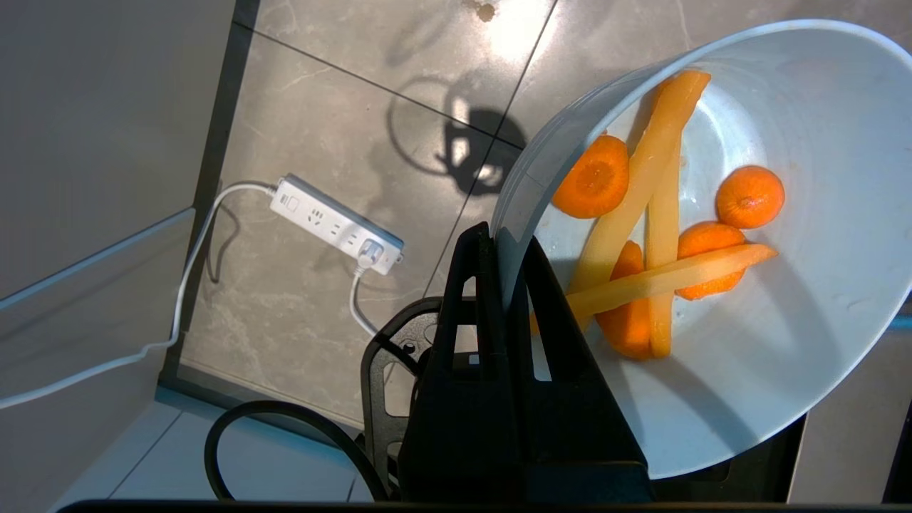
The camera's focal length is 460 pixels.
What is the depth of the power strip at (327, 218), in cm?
70.0
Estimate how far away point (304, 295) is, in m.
0.808
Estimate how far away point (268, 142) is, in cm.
70.8
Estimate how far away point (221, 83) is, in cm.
67.7
